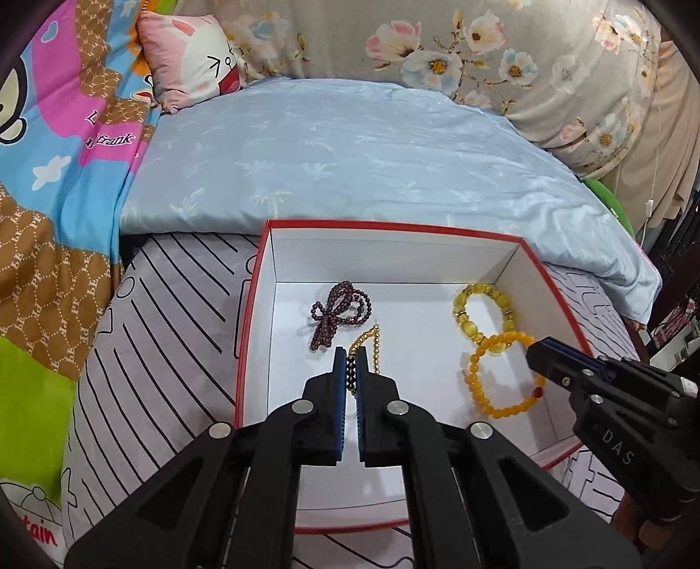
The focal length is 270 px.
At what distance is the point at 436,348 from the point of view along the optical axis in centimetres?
19.9

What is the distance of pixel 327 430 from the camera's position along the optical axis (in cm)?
6.7

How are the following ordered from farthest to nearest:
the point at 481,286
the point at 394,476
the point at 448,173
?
1. the point at 448,173
2. the point at 481,286
3. the point at 394,476

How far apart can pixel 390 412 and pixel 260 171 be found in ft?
0.935

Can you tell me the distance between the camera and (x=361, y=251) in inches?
8.17

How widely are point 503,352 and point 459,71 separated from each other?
0.987 meters

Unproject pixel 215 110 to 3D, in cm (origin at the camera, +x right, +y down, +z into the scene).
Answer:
(-29.8, -38.6, 45.3)

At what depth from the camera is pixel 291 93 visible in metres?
0.596

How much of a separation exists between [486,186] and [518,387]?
29.0cm

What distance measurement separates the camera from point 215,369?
0.537ft

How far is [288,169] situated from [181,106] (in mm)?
510

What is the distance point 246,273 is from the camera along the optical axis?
0.224 metres

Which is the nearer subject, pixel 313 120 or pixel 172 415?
pixel 172 415

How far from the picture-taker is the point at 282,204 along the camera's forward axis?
0.238 metres

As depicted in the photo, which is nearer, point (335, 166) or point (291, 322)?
point (291, 322)

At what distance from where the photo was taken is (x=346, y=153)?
0.336 metres

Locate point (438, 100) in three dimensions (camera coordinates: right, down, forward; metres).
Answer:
(0.302, -0.627, 0.723)

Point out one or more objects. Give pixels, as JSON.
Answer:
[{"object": "floral grey cover", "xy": [503, 53]}, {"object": "orange bead bracelet", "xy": [499, 377]}]
